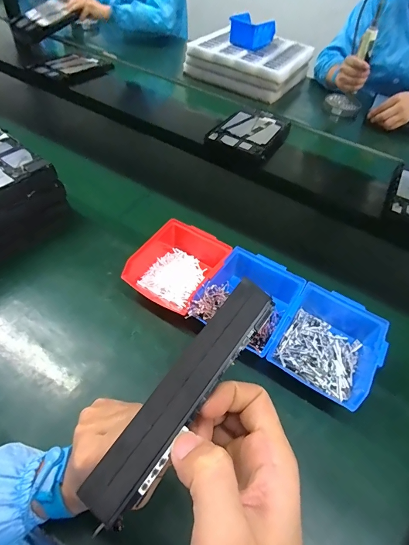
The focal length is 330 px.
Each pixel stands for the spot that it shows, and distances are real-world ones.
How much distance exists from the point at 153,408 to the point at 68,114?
108.3 centimetres

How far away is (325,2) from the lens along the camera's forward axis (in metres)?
2.02

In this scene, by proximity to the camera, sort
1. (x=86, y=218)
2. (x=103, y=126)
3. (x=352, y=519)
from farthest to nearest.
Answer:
(x=103, y=126)
(x=86, y=218)
(x=352, y=519)

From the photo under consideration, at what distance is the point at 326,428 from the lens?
1.357 ft

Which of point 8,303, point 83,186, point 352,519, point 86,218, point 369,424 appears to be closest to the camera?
point 352,519

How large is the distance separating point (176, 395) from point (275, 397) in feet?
0.95

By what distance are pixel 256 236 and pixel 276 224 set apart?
78 millimetres

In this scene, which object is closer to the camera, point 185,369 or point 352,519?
point 185,369

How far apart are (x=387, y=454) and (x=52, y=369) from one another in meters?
0.44

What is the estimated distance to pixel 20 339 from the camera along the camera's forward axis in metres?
0.46

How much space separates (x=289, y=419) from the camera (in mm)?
418

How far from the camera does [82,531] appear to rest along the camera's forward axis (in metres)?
0.33

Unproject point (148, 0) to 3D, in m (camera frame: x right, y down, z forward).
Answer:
(-0.212, -1.037, 1.242)

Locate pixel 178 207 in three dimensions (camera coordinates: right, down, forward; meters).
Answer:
(-0.055, -0.141, 0.709)

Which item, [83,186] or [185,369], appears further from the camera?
[83,186]

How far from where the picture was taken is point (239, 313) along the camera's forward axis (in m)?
0.20

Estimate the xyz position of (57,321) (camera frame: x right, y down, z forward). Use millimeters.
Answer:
(-218, 73, 485)

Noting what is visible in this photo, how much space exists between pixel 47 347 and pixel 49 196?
0.846ft

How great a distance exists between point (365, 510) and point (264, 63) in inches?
44.24

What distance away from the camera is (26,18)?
116.4 centimetres

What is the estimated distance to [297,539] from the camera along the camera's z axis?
0.532 feet

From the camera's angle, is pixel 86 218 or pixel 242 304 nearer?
pixel 242 304

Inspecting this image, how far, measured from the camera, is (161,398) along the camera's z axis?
0.592ft
